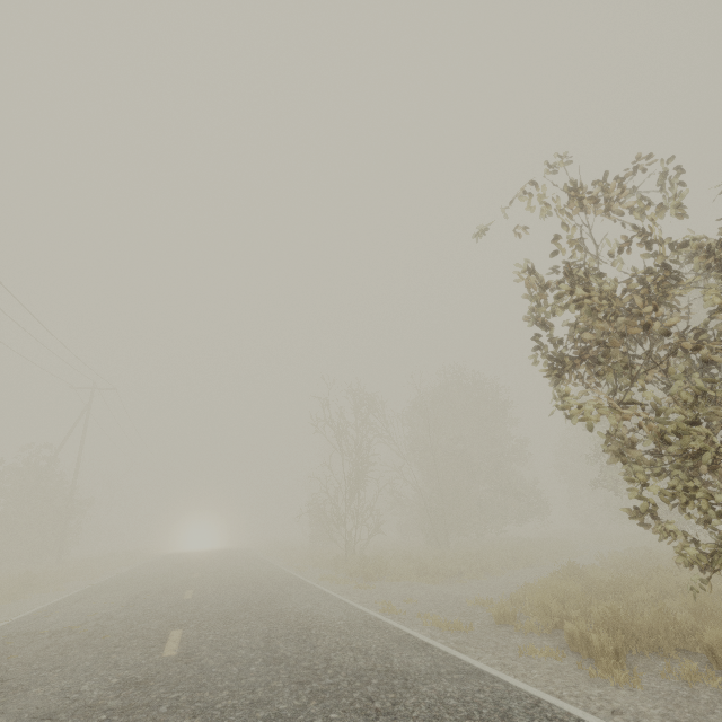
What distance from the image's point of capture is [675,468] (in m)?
3.78

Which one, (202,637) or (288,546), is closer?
(202,637)

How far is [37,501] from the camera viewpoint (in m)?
22.7

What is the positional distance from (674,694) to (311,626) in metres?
4.91

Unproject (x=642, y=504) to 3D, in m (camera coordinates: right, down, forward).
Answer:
(2.86, 1.46, 3.67)

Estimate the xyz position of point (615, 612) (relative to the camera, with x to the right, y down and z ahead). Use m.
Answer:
(3.70, 3.65, 5.25)

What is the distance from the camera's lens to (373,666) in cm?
438

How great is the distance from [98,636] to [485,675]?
6.17 meters

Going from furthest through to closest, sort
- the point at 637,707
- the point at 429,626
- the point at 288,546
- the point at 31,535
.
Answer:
the point at 288,546 > the point at 31,535 > the point at 429,626 > the point at 637,707

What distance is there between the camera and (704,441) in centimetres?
364

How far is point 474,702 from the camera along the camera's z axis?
345 cm

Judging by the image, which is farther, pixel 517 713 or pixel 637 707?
pixel 637 707

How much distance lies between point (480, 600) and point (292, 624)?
16.6 ft

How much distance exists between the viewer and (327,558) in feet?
60.9

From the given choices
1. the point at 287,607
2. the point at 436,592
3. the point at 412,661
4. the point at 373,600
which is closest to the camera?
the point at 412,661

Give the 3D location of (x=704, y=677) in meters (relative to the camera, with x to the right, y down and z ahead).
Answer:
(3.94, 3.63, 4.14)

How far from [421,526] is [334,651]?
1907cm

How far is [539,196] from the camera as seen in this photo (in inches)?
172

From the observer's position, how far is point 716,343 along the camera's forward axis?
10.2 ft

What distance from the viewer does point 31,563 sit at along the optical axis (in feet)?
73.6

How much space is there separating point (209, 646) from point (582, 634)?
5.35m

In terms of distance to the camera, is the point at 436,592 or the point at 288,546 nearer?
the point at 436,592

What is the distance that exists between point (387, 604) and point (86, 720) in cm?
677
